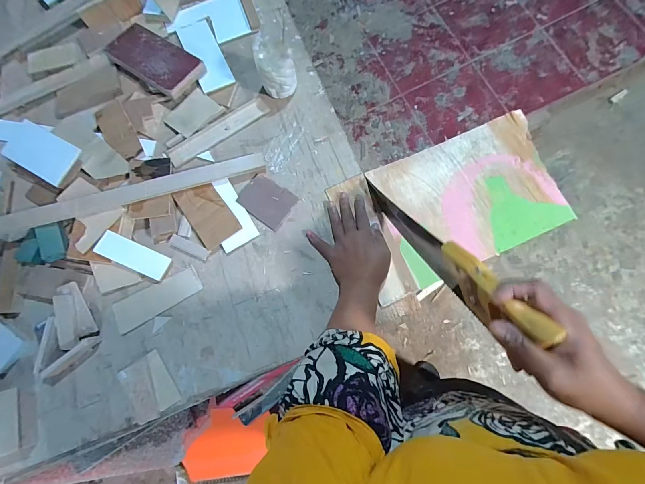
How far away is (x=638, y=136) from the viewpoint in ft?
3.93

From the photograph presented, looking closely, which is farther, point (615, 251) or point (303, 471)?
point (615, 251)

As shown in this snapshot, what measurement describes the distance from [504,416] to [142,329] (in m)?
0.53

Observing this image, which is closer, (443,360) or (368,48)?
(443,360)

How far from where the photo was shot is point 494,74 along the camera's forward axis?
1167 millimetres

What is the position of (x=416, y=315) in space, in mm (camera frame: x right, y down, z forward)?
(343, 270, 1161)

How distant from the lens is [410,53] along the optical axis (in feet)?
4.06

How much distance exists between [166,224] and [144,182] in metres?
0.09

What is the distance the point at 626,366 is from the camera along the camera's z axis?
42.20 inches

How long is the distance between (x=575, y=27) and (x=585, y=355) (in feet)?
4.77

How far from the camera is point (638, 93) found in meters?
1.19

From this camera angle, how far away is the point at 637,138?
3.929ft

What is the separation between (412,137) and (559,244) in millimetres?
664

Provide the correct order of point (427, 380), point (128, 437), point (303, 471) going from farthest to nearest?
point (427, 380) > point (128, 437) > point (303, 471)

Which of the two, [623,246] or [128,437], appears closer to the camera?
[128,437]

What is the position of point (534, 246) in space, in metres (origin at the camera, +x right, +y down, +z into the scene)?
(0.779, 0.017, 1.164)

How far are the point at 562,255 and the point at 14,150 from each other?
1.56 meters

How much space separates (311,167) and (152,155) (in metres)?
0.30

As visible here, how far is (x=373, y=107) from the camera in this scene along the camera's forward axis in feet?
3.99

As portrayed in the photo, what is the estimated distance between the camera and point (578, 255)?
3.721ft

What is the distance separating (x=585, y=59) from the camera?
1149 millimetres

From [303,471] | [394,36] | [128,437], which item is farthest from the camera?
[394,36]

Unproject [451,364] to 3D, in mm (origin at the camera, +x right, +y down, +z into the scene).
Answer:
(453, 429, 1113)
